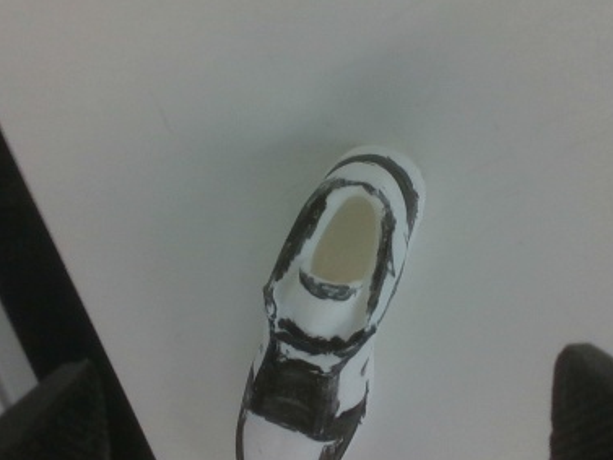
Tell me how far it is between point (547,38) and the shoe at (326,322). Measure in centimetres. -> 15.4
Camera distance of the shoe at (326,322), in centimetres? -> 26.9
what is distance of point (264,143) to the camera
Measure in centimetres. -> 34.6
